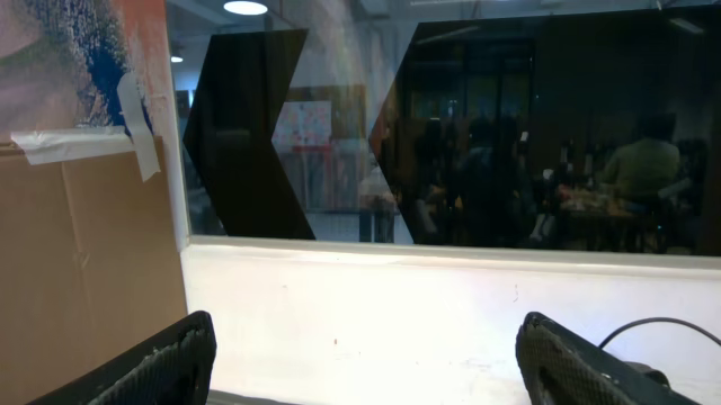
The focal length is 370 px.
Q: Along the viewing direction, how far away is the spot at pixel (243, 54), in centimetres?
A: Approx. 71.9 centimetres
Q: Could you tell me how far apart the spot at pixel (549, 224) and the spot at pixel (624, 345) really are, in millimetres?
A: Approx. 267 millimetres
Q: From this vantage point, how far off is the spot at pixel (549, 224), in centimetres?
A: Approx. 66.4 centimetres
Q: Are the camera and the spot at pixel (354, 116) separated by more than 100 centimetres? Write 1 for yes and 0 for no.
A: 0
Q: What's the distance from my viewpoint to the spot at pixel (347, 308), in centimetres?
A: Approx. 75.6 centimetres
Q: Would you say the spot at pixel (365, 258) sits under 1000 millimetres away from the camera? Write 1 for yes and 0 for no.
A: 1
